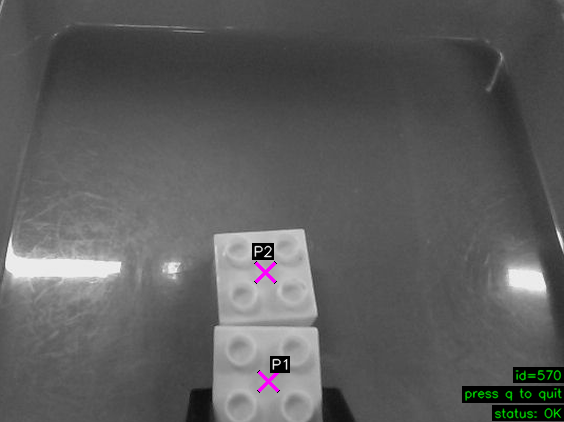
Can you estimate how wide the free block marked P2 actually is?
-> 1.2 inches
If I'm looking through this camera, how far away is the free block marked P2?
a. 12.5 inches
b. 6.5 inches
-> b.
